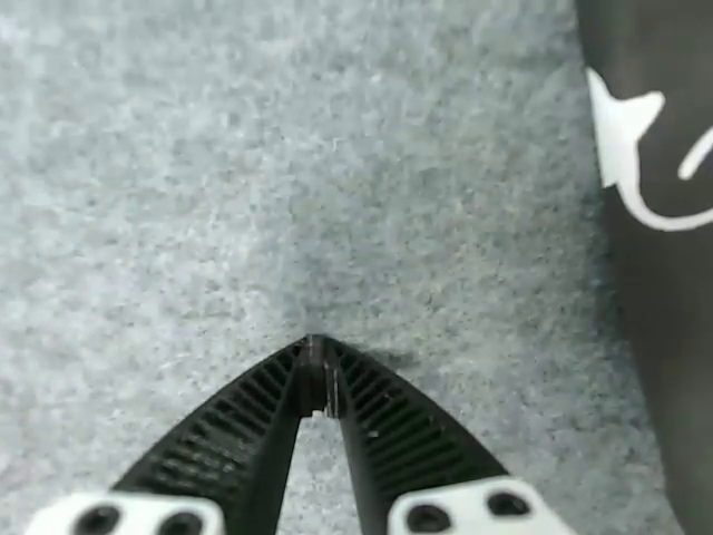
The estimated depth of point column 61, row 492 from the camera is 13.4 cm.
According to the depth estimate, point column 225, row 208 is 10.4 cm from the camera.
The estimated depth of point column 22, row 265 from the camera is 11.0 cm.
